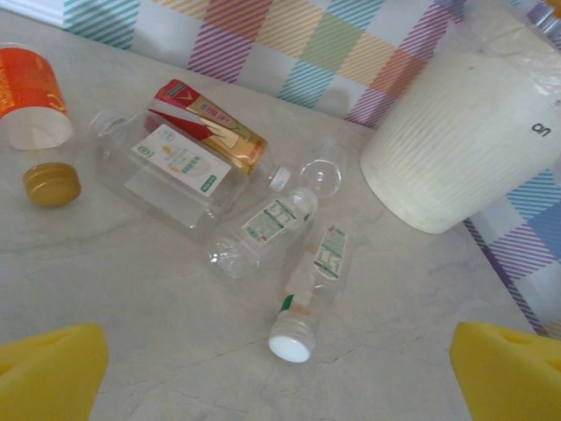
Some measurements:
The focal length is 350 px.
(1) Placing a thin print of this photo face down on a lightbox and looking down through the paper, which side would the gold cap at pixel [51, 183] appear on: left or right?
Solution: right
(2) Suppose a grasp at the current spot misses the gold cap at pixel [51, 183]. Seen from the camera, which side of the empty grasp is the gold cap at pixel [51, 183] on, right or left?
Solution: left
